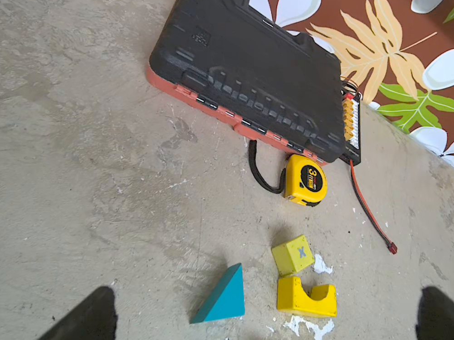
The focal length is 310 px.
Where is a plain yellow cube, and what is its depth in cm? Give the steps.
Location: (294, 257)
Edges: (276, 263), (310, 249)
Apparent size = sqrt((310 - 276)^2 + (263 - 249)^2) = 37 px
Real size ≈ 4.0 cm
Depth = focal length * real size / apparent size = 310 * 4.0 / 37 = 33.5 cm
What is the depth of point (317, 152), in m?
0.402
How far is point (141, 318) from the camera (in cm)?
24.9
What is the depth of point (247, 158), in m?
0.383
